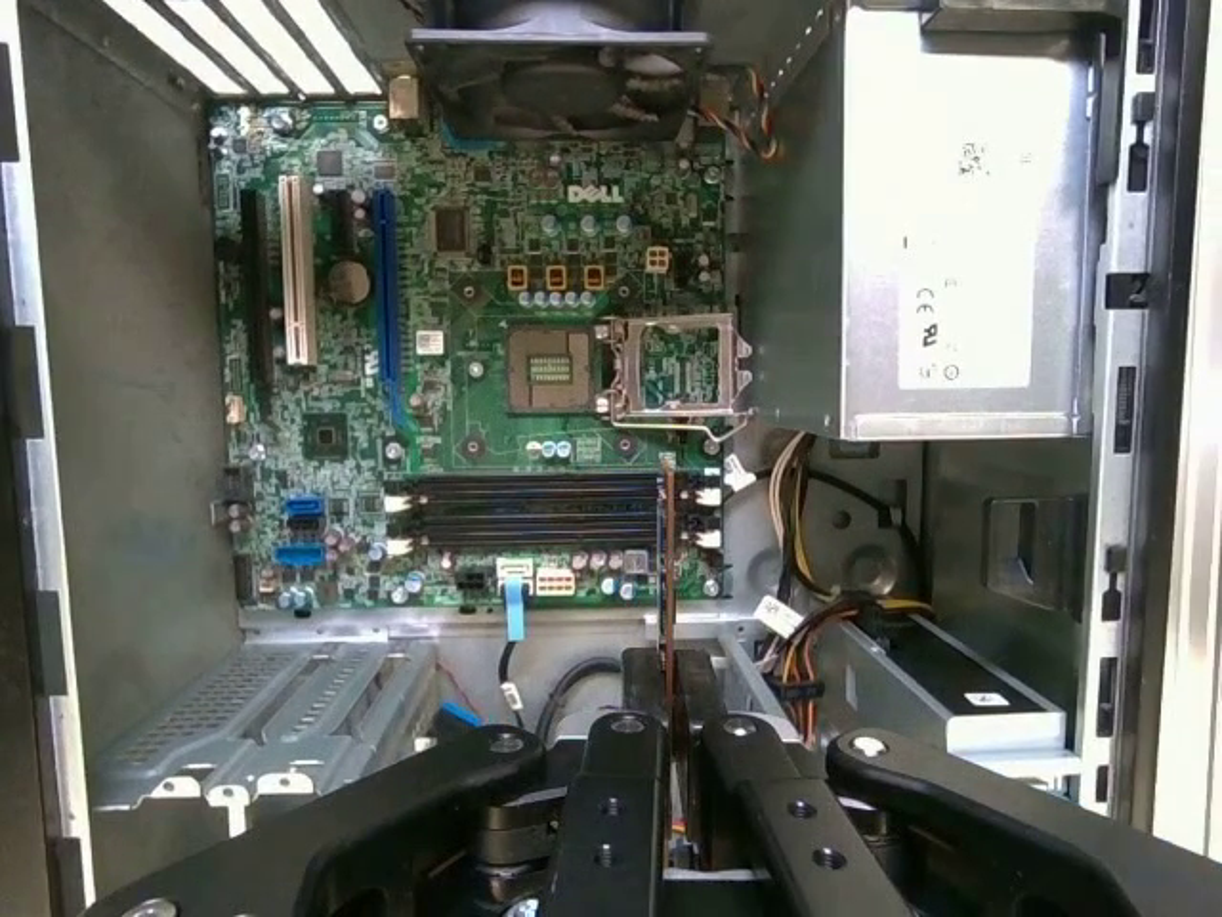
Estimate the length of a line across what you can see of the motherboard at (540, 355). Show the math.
True size ≈ 24.7 cm
Edges: (223, 360), (739, 352)
Size in the image = √((739 - 223)² + (360 - 352)²) = 516 px
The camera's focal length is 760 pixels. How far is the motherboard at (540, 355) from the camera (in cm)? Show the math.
Distance from the camera = focal length × true size / size in the image = 760 × 24.7 / 516 = 36.4 cm
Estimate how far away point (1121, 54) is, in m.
0.22
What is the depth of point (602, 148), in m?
0.36
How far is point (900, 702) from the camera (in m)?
0.28
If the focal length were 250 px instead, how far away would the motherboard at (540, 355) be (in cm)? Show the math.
Distance from the camera = focal length × true size / size in the image = 250 × 24.7 / 516 = 12.0 cm
